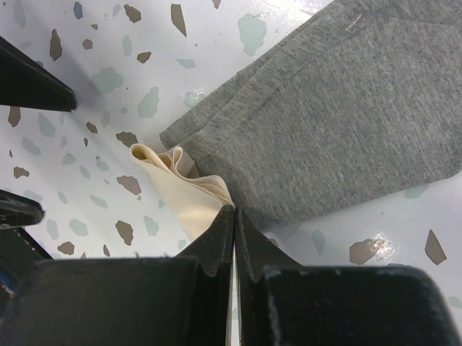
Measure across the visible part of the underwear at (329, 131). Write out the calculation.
Actual size ≈ 9.3 cm
Edge pixels: (298, 27), (351, 205)
Apparent size = √((351 − 298)² + (205 − 27)²) = 186 px
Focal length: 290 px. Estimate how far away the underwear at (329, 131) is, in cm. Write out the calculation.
Depth = focal length × actual size ÷ apparent size = 290 × 9.3 ÷ 186 = 14.5 cm
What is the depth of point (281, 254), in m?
0.09
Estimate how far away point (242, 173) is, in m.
0.15
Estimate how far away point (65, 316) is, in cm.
3.0
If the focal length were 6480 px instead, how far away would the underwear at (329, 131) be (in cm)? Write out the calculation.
Depth = focal length × actual size ÷ apparent size = 6480 × 9.3 ÷ 186 = 324.0 cm
